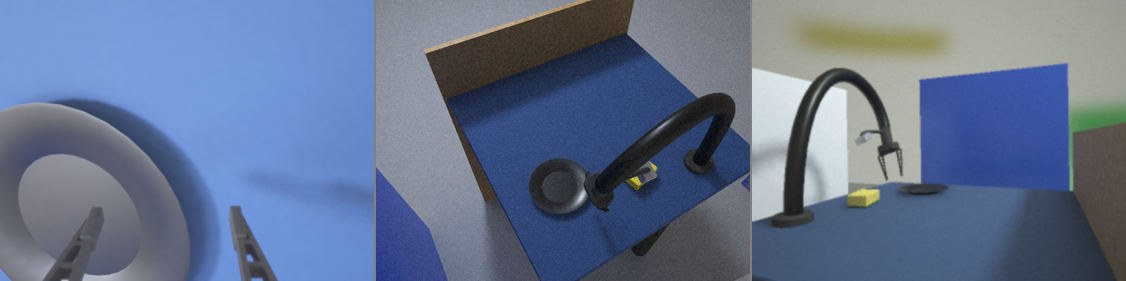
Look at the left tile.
Q1. For this image, determine the depth of the plate located at (75, 178).
A: 1098 millimetres B: 242 millimetres C: 515 millimetres D: 2338 millimetres
A1. B

Q2. How much distance lies between pixel (253, 279) and the plate located at (75, 178), point to point?
A: 22 millimetres B: 76 millimetres C: 41 millimetres D: 143 millimetres
A2. D

Q3. Pixel (106, 247) and pixel (18, 233): distance?
A: 18 millimetres B: 166 millimetres C: 37 millimetres D: 78 millimetres
A3. D

